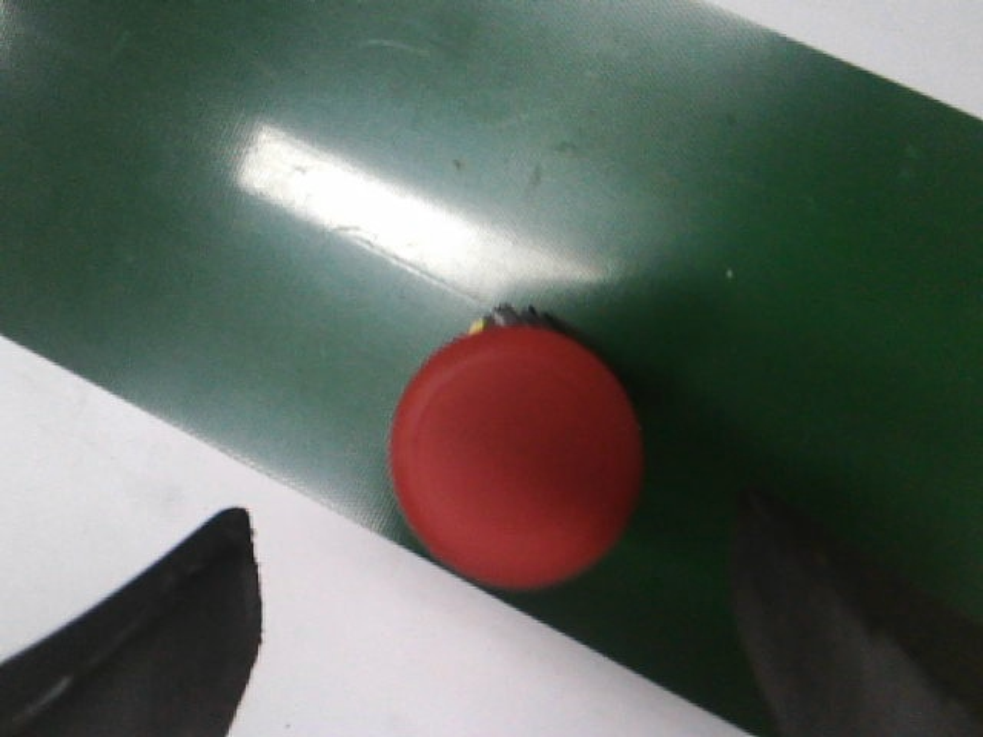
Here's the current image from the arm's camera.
Measure the gap from the fingertips to the red button located at (516,449). (in cm) Use a full sentence.
=> Measured at the fingertips, my distance to the red button located at (516,449) is 2.0 centimeters.
